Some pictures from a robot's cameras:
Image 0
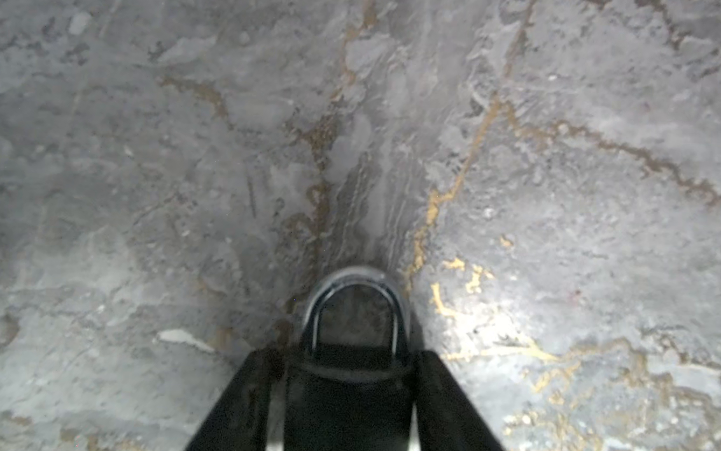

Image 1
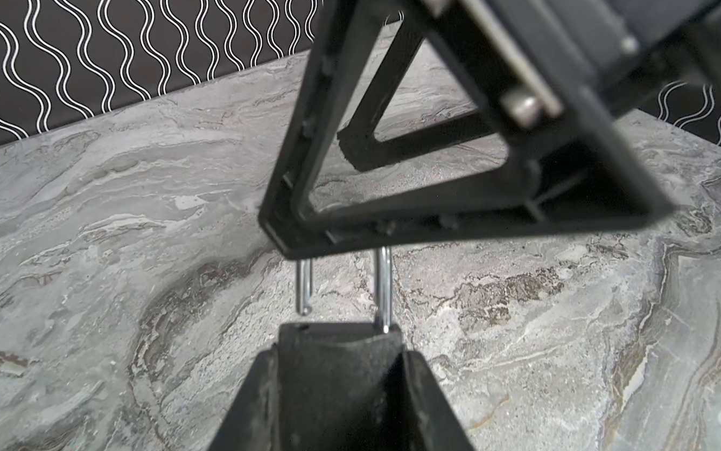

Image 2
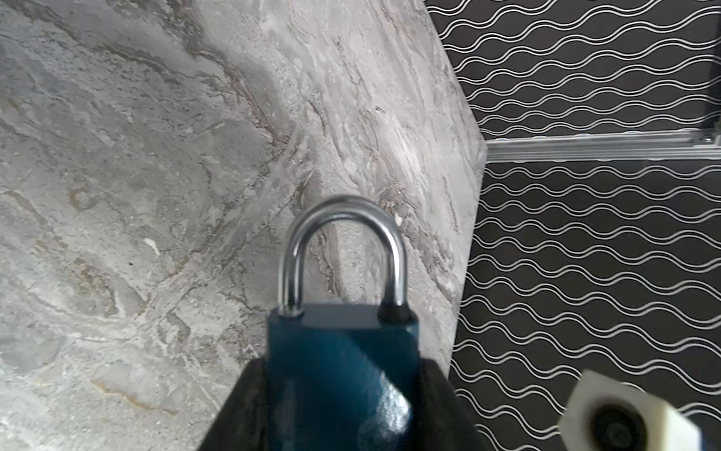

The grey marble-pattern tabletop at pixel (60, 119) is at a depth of 190 mm.
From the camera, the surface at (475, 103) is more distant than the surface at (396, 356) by 657 mm.
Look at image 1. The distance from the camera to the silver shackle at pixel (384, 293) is 101 mm.
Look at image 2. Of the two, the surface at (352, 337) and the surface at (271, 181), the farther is the surface at (271, 181).
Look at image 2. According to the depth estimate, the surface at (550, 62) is 616 mm from the camera.
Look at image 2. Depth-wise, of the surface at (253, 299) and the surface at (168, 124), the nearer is the surface at (168, 124).
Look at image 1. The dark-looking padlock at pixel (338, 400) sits 93 mm from the camera.
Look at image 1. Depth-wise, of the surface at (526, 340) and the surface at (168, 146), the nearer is the surface at (526, 340).
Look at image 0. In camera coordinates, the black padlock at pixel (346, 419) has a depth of 93 mm.
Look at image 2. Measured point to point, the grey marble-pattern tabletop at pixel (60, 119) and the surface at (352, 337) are 210 mm apart.
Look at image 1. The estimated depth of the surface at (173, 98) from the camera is 517 mm.
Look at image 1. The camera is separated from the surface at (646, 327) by 350 mm.
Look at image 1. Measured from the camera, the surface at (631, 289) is 373 mm away.
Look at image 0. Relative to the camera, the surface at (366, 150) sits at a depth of 90 mm.
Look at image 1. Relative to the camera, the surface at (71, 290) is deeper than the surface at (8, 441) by 66 mm.
